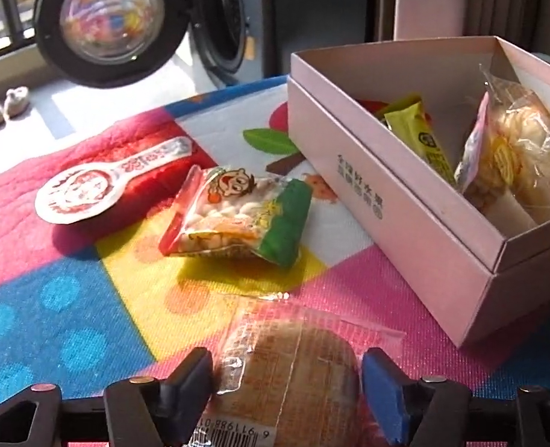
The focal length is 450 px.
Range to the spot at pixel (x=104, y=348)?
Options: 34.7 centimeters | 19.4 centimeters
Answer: 19.4 centimeters
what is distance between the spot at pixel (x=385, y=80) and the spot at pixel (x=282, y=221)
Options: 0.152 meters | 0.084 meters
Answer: 0.152 meters
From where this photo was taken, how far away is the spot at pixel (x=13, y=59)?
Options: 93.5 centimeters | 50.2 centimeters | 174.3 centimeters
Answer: 174.3 centimeters
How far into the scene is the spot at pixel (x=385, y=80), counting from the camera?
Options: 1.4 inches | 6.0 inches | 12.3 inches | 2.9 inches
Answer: 12.3 inches
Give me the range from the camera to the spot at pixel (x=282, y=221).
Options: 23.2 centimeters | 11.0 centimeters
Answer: 23.2 centimeters
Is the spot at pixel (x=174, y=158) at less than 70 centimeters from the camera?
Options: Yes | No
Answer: Yes
